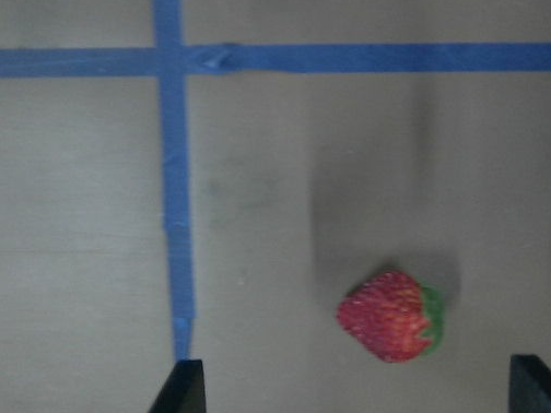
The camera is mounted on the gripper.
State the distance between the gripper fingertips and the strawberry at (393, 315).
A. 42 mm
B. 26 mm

B. 26 mm

